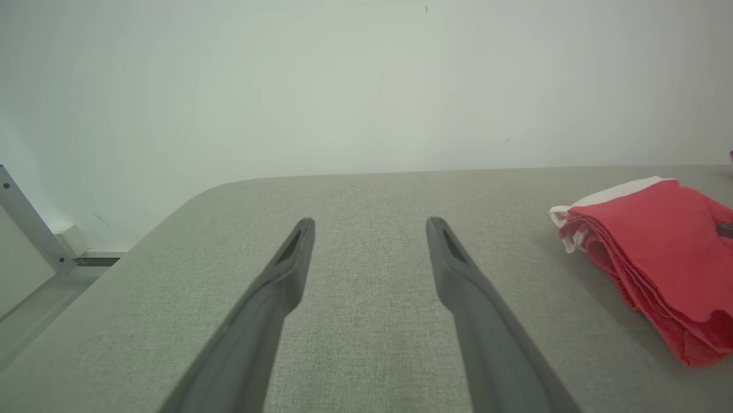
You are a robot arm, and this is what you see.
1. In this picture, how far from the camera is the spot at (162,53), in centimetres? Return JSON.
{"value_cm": 54.7}
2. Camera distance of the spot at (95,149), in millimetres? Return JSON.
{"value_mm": 663}
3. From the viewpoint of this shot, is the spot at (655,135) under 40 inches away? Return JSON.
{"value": true}
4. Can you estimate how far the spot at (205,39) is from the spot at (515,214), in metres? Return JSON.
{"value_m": 0.628}
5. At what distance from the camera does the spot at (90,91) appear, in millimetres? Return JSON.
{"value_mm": 592}
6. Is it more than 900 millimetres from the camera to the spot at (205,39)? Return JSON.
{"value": false}
